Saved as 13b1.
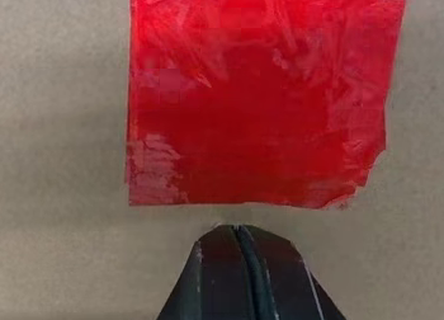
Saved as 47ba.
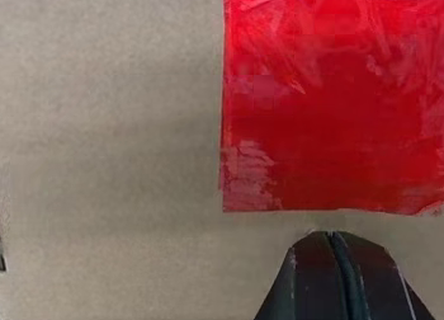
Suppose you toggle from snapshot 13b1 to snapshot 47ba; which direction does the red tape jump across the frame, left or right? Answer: right
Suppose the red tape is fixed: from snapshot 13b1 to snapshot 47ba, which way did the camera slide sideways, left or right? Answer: left
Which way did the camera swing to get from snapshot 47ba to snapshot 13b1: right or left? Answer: right
